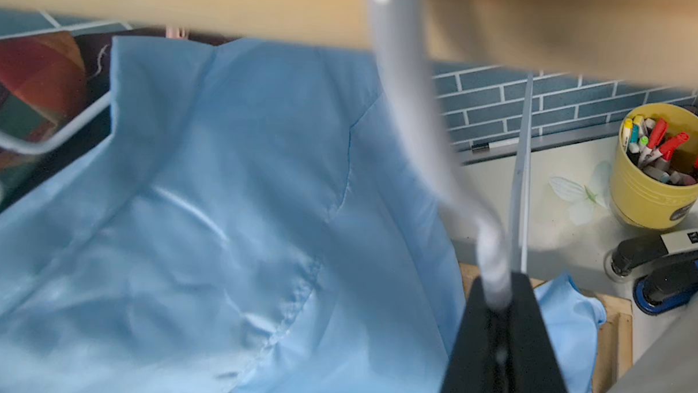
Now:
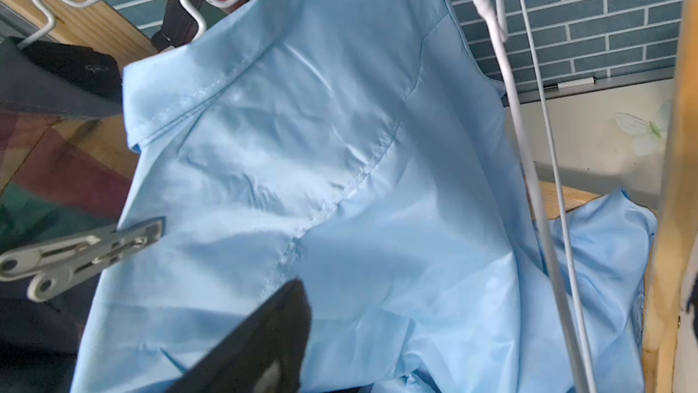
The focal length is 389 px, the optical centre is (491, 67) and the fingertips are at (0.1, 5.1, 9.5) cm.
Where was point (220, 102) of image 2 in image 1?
[22, 313]
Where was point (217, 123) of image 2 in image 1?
[13, 350]
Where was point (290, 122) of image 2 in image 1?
[155, 303]
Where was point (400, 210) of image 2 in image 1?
[321, 378]
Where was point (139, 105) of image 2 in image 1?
out of view
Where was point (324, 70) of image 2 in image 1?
[215, 210]
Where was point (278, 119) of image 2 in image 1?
[134, 305]
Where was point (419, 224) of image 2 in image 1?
[346, 386]
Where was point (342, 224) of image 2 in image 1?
out of view
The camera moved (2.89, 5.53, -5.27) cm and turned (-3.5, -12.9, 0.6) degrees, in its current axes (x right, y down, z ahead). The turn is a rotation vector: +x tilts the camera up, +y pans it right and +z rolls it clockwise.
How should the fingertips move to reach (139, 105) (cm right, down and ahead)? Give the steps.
Match in image 1: out of view, so can't triangulate
Depth by eye ≈ 20.3 cm
Right of the camera ≈ -18.5 cm
Down from the camera ≈ 1.8 cm
Offset = (right, down, depth) − fingertips = (-18.5, 1.8, 20.3) − (0.1, 5.1, 9.5) = (-18.6, -3.3, 10.8) cm
Between the fingers? no
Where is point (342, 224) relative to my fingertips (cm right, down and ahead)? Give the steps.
Match in image 1: out of view, so can't triangulate
Depth by eye ≈ 31.1 cm
Right of the camera ≈ -12.0 cm
Down from the camera ≈ 11.7 cm
Offset = (right, down, depth) − fingertips = (-12.0, 11.7, 31.1) − (0.1, 5.1, 9.5) = (-12.1, 6.6, 21.6) cm
Between the fingers? no
